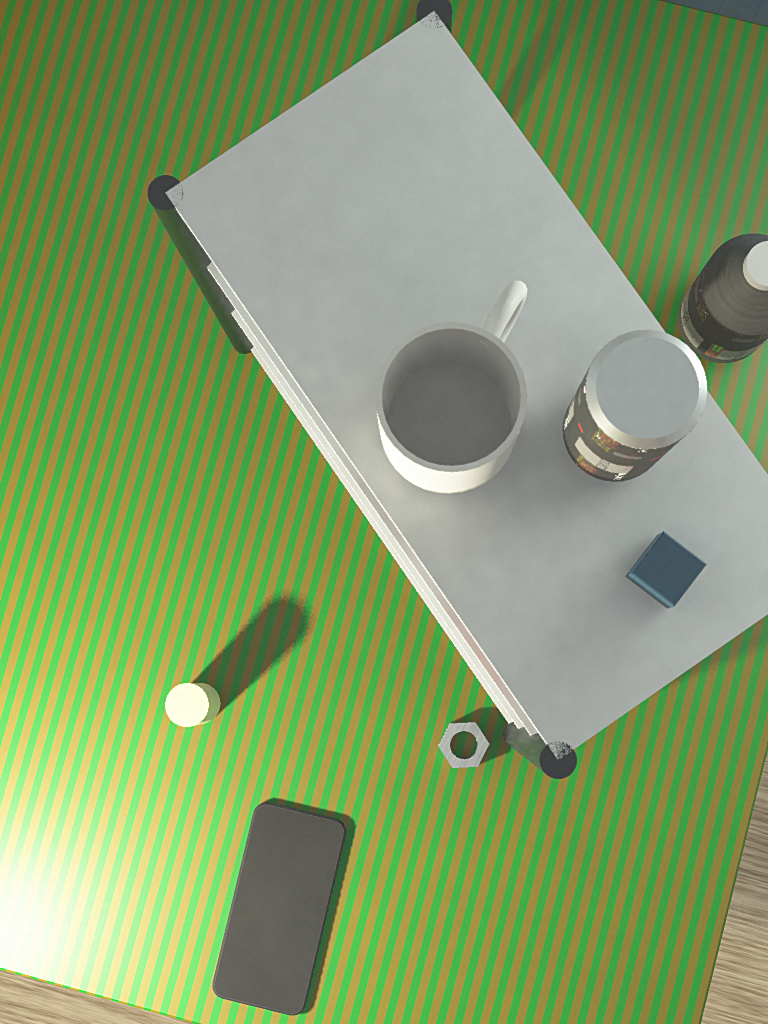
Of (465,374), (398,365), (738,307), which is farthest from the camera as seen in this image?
(738,307)

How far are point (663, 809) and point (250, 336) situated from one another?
0.458 metres

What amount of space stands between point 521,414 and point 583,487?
102 millimetres

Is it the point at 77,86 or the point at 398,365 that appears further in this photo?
the point at 77,86

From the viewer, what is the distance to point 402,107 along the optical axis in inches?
35.45

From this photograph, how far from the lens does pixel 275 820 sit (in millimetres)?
1255

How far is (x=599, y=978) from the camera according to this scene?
1247mm

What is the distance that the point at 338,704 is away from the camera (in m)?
1.270

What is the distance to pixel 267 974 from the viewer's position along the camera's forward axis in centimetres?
124.4

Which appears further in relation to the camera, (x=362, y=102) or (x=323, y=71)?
(x=323, y=71)

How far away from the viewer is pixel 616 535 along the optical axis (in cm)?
87.6

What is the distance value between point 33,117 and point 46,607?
0.376 metres

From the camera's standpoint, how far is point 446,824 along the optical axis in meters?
1.260

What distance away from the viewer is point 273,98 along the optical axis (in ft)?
4.315

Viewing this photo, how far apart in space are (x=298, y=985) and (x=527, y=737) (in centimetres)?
34.8

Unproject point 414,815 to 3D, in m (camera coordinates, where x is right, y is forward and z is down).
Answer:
(0.022, 1.261, 0.223)

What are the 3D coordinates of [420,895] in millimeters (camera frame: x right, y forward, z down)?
(27, 1255, 280)
